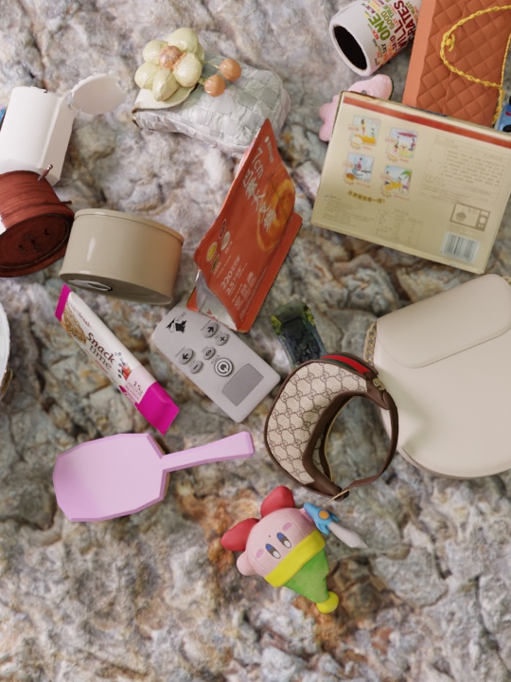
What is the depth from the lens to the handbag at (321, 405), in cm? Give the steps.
Edge pixels: (332, 354), (332, 500)
Physical span parallel to the image plane ≈ 15.9 cm
Span in the image = 500 − 354 = 146 px
Focal length ≈ 870 px
Depth = focal length × physical span ÷ span in the image = 870 × 15.9 ÷ 146 = 94.7 cm
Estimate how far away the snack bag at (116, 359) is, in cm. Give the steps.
Edge pixels: (59, 298), (172, 423)
Physical span parallel to the image plane ≈ 19.3 cm
Span in the image = √((172 − 59)² + (423 − 298)²) = 169 px
Depth = focal length × physical span ÷ span in the image = 870 × 19.3 ÷ 169 = 99.4 cm
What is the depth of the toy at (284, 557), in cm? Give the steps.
Edge pixels: (220, 539), (339, 599)
Physical span parallel to the image plane ≈ 14.7 cm
Span in the image = √((339 − 220)² + (599 − 539)²) = 133 px
Depth = focal length × physical span ÷ span in the image = 870 × 14.7 ÷ 133 = 96.2 cm
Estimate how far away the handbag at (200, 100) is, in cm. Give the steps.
Edge pixels: (135, 70), (285, 120)
Physical span parallel to the image plane ≈ 18.1 cm
Span in the image = √((285 − 135)² + (120 − 70)²) = 158 px
Depth = focal length × physical span ÷ span in the image = 870 × 18.1 ÷ 158 = 99.7 cm
